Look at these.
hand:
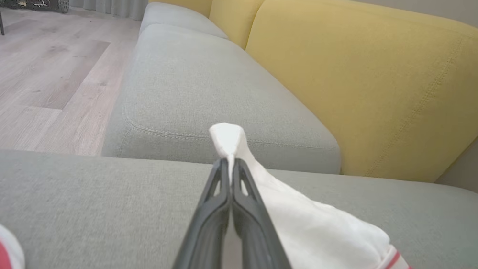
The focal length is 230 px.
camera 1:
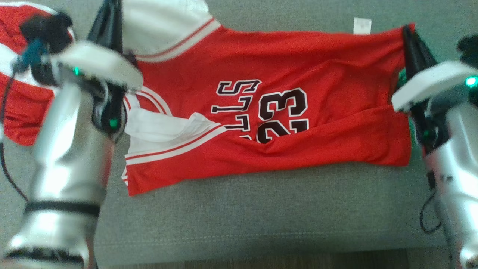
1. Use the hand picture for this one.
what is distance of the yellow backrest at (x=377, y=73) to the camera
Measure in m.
0.611
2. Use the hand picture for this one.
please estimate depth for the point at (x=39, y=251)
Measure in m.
0.166
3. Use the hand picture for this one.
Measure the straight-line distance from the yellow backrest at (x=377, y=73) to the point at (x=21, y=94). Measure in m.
1.358
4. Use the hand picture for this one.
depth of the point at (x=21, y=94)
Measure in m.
0.965
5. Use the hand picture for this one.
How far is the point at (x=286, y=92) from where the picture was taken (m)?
0.827
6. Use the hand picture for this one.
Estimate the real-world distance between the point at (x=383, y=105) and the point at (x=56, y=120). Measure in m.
1.126
